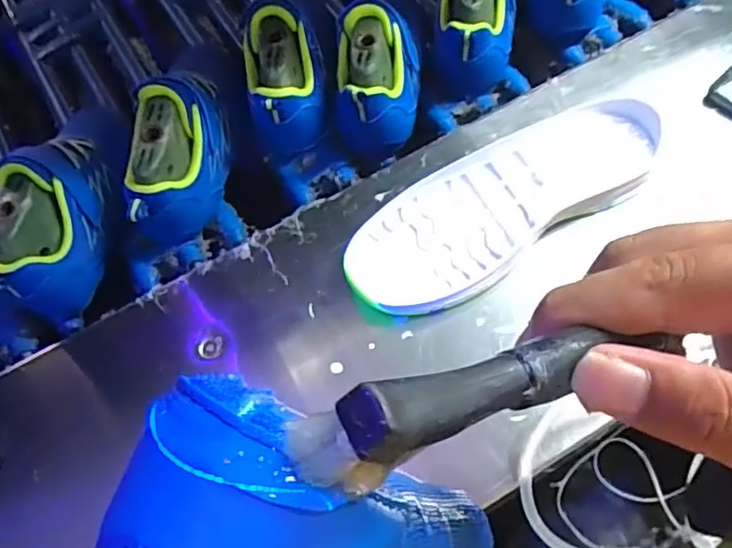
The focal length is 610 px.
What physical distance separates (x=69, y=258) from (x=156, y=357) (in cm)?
10.3

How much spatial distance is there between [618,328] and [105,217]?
413 mm

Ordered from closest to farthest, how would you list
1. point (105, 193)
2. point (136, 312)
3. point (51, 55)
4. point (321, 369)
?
point (321, 369)
point (136, 312)
point (105, 193)
point (51, 55)

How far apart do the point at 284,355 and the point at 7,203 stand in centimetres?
21.8

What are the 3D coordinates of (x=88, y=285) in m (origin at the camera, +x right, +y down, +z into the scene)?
(-0.206, 0.009, 0.458)

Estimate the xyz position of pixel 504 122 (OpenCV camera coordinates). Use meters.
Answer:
(0.108, -0.118, 0.474)

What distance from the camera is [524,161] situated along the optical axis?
0.433 m

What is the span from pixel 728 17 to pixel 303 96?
1.154ft

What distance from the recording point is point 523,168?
0.431m

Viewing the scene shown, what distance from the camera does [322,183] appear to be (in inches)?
19.99

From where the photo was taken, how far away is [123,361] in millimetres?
409

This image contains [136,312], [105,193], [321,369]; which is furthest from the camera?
[105,193]

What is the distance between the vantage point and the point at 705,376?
5.53 inches

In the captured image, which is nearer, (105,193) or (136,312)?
(136,312)

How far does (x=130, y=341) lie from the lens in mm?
416

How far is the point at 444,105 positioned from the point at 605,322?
0.399 meters

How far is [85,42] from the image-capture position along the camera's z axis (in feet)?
2.009

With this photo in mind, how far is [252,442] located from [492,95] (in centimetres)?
47.9

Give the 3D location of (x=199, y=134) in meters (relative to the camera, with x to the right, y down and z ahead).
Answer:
(-0.125, -0.105, 0.466)

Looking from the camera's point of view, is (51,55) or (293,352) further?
(51,55)

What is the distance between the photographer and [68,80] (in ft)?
1.937

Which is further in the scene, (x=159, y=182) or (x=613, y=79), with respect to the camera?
(x=613, y=79)

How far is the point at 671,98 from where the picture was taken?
0.466 m
